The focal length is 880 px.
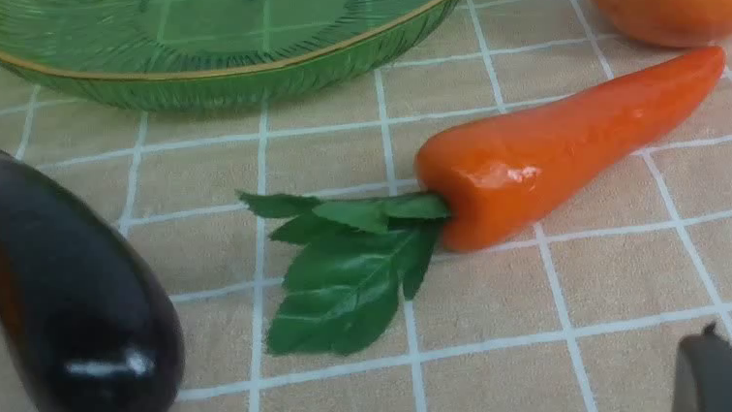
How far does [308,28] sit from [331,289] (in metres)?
0.175

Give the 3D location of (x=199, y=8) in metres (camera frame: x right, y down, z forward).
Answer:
(-0.079, -0.095, 0.434)

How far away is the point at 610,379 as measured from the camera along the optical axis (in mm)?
249

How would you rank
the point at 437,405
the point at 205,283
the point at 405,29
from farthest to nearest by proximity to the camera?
the point at 405,29
the point at 205,283
the point at 437,405

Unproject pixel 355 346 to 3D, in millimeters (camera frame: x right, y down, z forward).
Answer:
(-3, 43, 270)

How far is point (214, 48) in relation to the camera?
404 mm

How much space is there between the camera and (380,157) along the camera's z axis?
336 millimetres

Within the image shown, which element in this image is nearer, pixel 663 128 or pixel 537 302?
pixel 537 302

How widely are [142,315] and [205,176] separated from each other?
0.109 m

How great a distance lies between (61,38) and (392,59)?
0.160m

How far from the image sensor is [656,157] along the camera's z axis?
315mm

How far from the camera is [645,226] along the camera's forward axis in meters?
0.291

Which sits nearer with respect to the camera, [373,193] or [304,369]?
[304,369]

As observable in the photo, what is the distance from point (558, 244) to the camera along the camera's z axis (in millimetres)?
290

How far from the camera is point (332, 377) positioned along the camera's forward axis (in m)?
0.264

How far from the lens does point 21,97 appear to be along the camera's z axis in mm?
393

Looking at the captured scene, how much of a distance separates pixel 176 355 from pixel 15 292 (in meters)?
0.050

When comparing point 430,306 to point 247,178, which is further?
point 247,178

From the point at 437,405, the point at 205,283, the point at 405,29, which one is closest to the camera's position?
the point at 437,405

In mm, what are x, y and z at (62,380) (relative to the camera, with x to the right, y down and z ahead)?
(-74, 43, 229)

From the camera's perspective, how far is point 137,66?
0.400m

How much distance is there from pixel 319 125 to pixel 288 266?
0.251 ft

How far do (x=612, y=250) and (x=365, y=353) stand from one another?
0.290 ft
